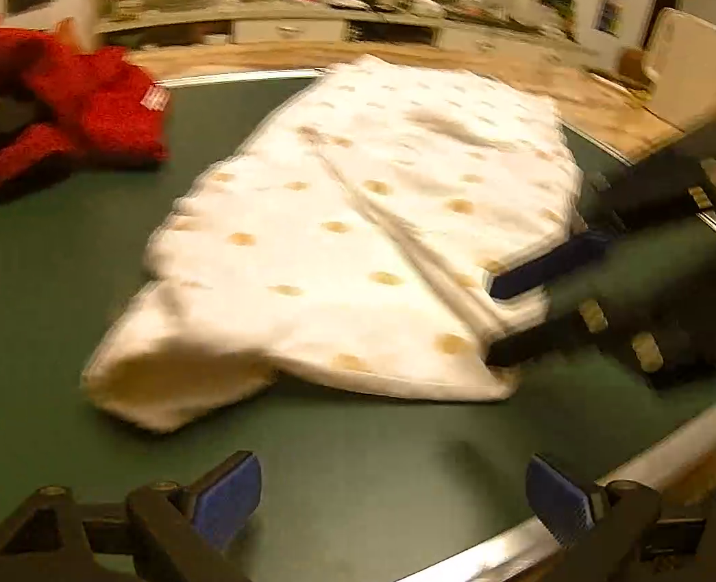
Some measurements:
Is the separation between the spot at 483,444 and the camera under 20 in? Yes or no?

Yes.

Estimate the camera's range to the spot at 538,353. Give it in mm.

174 mm.

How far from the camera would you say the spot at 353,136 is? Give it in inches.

16.7 in.

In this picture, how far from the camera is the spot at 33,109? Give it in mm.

327 mm.

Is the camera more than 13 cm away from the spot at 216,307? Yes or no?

Yes.

